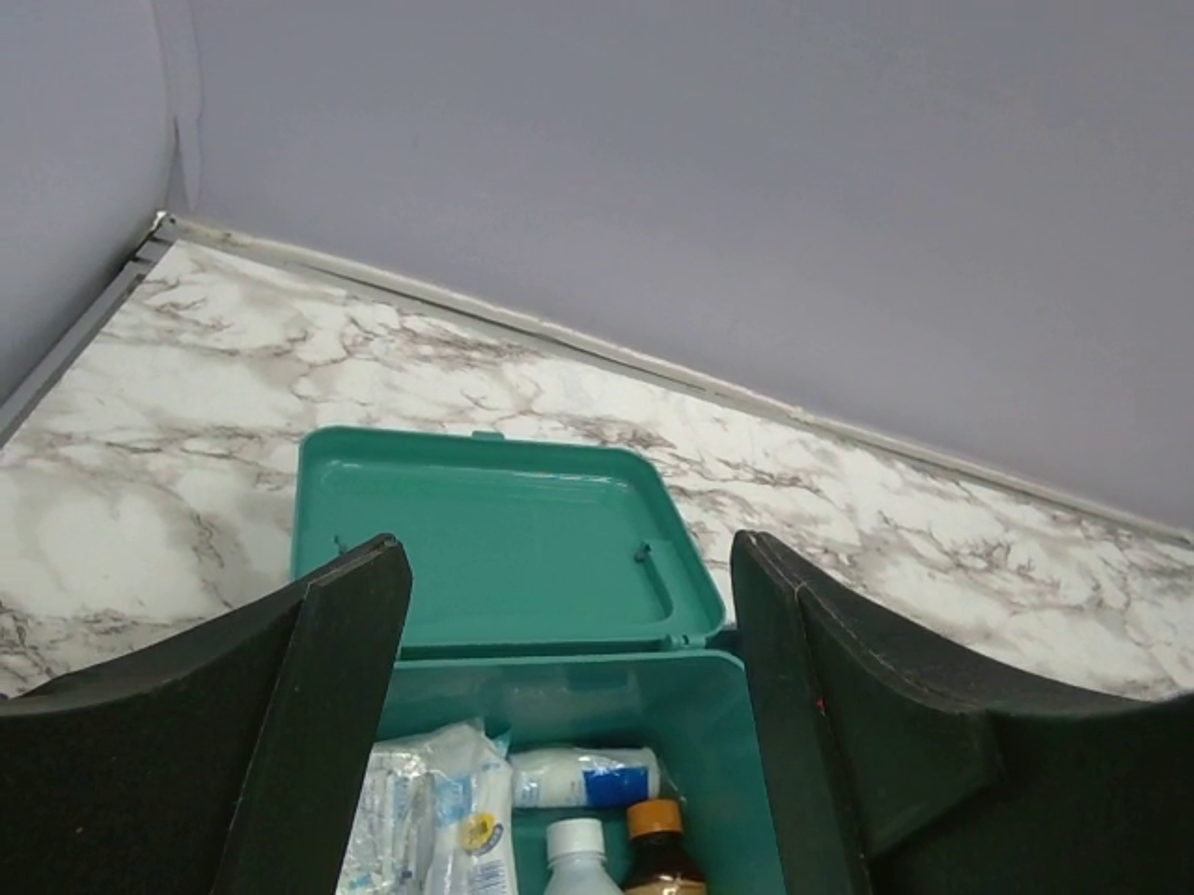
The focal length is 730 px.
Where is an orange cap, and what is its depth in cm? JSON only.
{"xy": [657, 815], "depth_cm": 38.5}
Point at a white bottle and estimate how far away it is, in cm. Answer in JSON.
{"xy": [573, 839], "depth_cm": 36.1}
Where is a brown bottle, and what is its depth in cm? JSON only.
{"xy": [661, 867], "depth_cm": 36.5}
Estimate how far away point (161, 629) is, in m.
0.393
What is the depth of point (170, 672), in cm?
7.8
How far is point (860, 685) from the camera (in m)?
0.079
